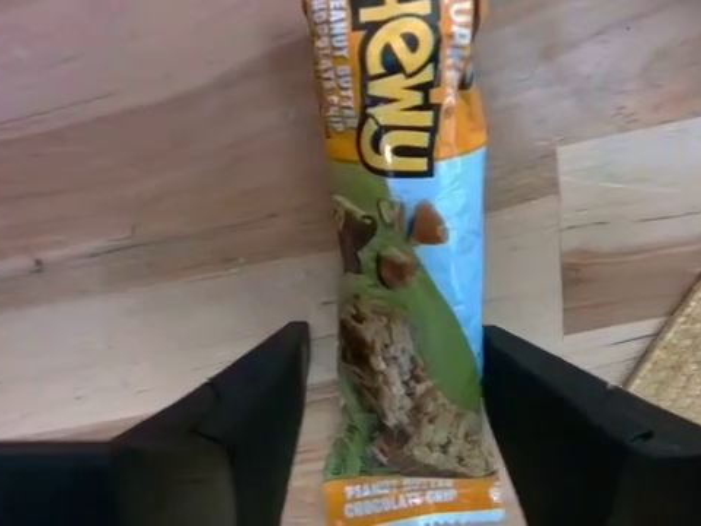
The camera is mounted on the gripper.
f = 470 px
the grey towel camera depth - Grey towel not visible
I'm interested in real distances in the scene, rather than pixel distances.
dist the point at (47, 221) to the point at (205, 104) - 40 mm
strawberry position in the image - Not in the image
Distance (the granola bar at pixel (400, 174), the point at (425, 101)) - 11 mm
